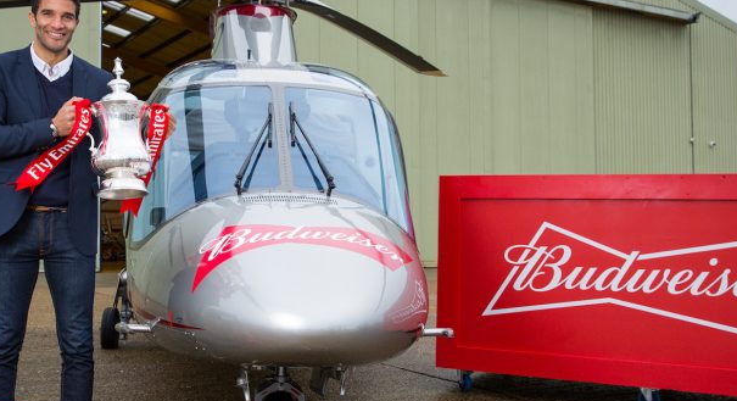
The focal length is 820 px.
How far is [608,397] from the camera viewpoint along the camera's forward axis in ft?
16.7

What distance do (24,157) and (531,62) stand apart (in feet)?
56.9

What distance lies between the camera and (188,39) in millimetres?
21191

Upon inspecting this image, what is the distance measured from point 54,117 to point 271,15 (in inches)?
96.6

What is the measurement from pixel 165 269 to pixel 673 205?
2.89 meters

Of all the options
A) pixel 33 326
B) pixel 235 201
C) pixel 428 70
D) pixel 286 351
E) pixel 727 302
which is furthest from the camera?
pixel 33 326

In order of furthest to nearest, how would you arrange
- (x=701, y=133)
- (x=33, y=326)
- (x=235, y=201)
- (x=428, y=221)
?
(x=701, y=133) → (x=428, y=221) → (x=33, y=326) → (x=235, y=201)

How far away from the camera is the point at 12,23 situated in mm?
13605

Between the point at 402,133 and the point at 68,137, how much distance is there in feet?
46.2

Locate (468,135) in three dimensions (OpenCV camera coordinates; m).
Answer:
(2.18, -1.41, 18.13)

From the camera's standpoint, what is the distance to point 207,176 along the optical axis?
12.7 ft

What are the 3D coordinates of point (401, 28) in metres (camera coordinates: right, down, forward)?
(0.68, -3.56, 17.14)

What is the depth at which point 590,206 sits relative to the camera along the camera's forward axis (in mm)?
4928

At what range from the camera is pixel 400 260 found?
131 inches

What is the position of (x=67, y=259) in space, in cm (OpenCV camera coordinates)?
(-116, 23, 315)

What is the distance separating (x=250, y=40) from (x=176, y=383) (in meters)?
2.26

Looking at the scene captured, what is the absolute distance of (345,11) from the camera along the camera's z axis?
16367 millimetres

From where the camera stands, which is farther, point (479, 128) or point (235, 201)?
point (479, 128)

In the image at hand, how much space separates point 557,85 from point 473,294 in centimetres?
1537

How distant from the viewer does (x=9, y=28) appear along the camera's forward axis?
1360 cm

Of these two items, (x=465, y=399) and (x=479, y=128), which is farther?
(x=479, y=128)

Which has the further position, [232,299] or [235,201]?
[235,201]

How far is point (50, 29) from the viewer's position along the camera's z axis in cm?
307
